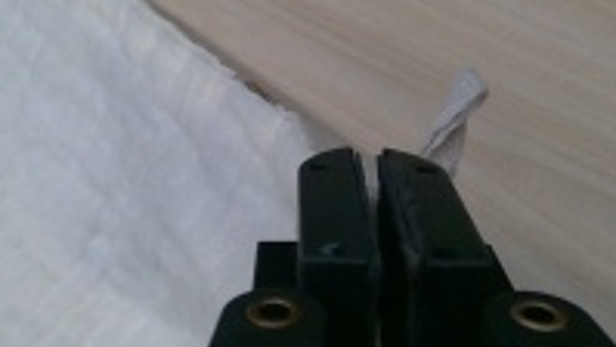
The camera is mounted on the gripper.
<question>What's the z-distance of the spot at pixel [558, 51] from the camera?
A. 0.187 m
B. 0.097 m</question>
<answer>A</answer>
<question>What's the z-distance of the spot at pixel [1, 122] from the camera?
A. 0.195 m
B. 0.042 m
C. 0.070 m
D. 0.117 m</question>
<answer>A</answer>
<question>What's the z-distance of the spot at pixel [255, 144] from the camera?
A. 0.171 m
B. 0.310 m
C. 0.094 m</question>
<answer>A</answer>
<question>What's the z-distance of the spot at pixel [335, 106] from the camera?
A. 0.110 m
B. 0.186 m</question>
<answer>B</answer>
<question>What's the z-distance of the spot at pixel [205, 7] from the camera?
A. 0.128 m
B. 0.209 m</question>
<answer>B</answer>
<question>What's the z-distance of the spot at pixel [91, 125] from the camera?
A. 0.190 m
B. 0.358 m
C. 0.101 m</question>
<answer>A</answer>
